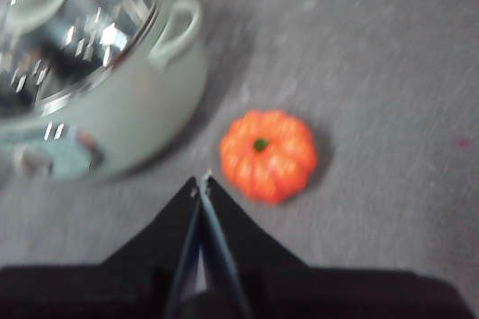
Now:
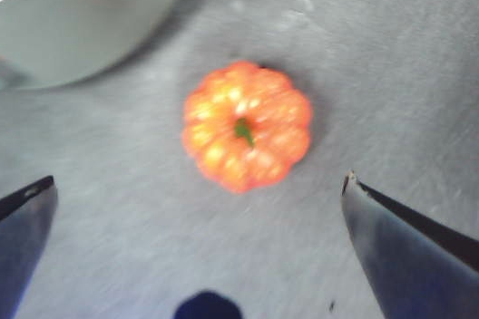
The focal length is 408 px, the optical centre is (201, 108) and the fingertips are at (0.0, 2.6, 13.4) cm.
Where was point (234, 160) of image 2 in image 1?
[260, 168]
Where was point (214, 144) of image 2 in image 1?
[244, 161]
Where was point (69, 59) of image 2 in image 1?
[134, 136]
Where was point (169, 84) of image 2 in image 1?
[207, 155]
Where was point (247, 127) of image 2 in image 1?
[263, 142]
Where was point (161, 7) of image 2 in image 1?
[191, 102]
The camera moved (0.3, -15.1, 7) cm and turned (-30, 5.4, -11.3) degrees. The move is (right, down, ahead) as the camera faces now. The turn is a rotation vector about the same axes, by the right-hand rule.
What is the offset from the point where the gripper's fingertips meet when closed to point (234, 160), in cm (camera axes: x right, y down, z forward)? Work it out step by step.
In image 1: (260, 168)
Lens distortion: small
Without the rotation = (260, 168) rotated by (30, -5.4, 11.3) degrees = (231, -45)
Disparity in y = -45 - 160 = -205 px
Pixels from centre = -45 - 108 = -153 px
Depth = (focal length * move down - pixels from centre * move ahead) / disparity = (408 * (-15.1) - (-153) * 7) / (-205) = (-6160.8 - (-1071)) / (-205) = -5089.8 / (-205) = 24.8 cm
Right of the camera = (x - centre x) * depth / focal length = (234 - 201) * 24.8 / 408 = 2.0 cm
Down from the camera = (y - centre y) * depth / focal length = (160 - 108) * 24.8 / 408 = 3.2 cm
Offset = (right, down, depth) - fingertips = (2.0, 3.2, 24.8) - (0.0, 2.6, 13.4) = (2.0, 0.6, 11.4) cm
Between the fingers? no
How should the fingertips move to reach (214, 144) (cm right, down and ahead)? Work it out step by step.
In image 1: (244, 161)
Lens distortion: small
Without the rotation = (244, 161) rotated by (30, -5.4, 11.3) degrees = (217, -56)
Disparity in y = -56 - 144 = -200 px
Pixels from centre = -56 - 108 = -164 px
Depth = (focal length * move down - pixels from centre * move ahead) / disparity = (408 * (-15.1) - (-164) * 7) / (-200) = (-6160.8 - (-1148)) / (-200) = -5012.8 / (-200) = 25.1 cm
Right of the camera = (x - centre x) * depth / focal length = (214 - 201) * 25.1 / 408 = 0.8 cm
Down from the camera = (y - centre y) * depth / focal length = (144 - 108) * 25.1 / 408 = 2.2 cm
Offset = (right, down, depth) - fingertips = (0.8, 2.2, 25.1) - (0.0, 2.6, 13.4) = (0.8, -0.4, 11.7) cm
Between the fingers? no
